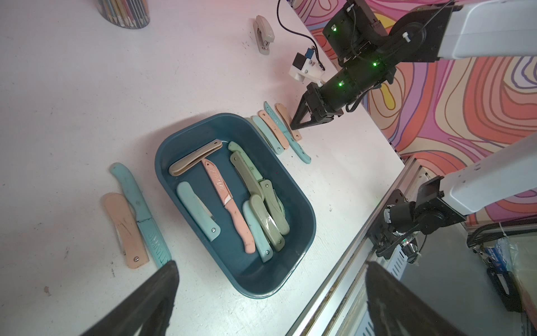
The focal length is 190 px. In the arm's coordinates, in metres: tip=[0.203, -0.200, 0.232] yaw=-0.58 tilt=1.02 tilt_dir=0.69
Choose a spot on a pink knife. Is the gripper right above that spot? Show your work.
Pink knife: at (233, 211)
Spot straight below the gripper: (203, 270)
Error right in the picture: about 0.031 m
Error up in the picture: about 0.079 m
Picture right, in the arm's axes = (cos(yaw), sin(yaw)) = (cos(-0.58), sin(-0.58)) = (0.836, -0.548)
Picture up, in the arm's axes = (-sin(yaw), cos(yaw)) = (0.548, 0.836)
Move = error right * picture right + error up * picture up = 0.031 * (0.836, -0.548) + 0.079 * (0.548, 0.836) = (0.069, 0.049) m
Target = tip + move = (0.203, -0.200) + (0.069, 0.049) = (0.272, -0.151) m
Distance to move = sqrt(0.069^2 + 0.049^2) = 0.085 m
Lined up (within 0.02 m)? 0.085 >= 0.02, so no
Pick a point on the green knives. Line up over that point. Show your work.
Green knives: at (261, 203)
Spot straight below the gripper: (203, 270)
Error right in the picture: about 0.077 m
Error up in the picture: about 0.095 m
Picture right, in the arm's axes = (cos(yaw), sin(yaw)) = (cos(-0.58), sin(-0.58)) = (0.836, -0.548)
Picture up, in the arm's axes = (-sin(yaw), cos(yaw)) = (0.548, 0.836)
Move = error right * picture right + error up * picture up = 0.077 * (0.836, -0.548) + 0.095 * (0.548, 0.836) = (0.116, 0.037) m
Target = tip + move = (0.203, -0.200) + (0.116, 0.037) = (0.319, -0.163) m
Distance to move = sqrt(0.116^2 + 0.037^2) = 0.122 m
Already lined up (within 0.02 m)? 0.122 >= 0.02, so no
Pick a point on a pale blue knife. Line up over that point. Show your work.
Pale blue knife: at (197, 210)
Spot straight below the gripper: (203, 270)
Error right in the picture: about -0.023 m
Error up in the picture: about 0.075 m
Picture right, in the arm's axes = (cos(yaw), sin(yaw)) = (cos(-0.58), sin(-0.58)) = (0.836, -0.548)
Picture up, in the arm's axes = (-sin(yaw), cos(yaw)) = (0.548, 0.836)
Move = error right * picture right + error up * picture up = -0.023 * (0.836, -0.548) + 0.075 * (0.548, 0.836) = (0.022, 0.075) m
Target = tip + move = (0.203, -0.200) + (0.022, 0.075) = (0.225, -0.125) m
Distance to move = sqrt(0.022^2 + 0.075^2) = 0.078 m
Already lined up (within 0.02 m)? 0.078 >= 0.02, so no
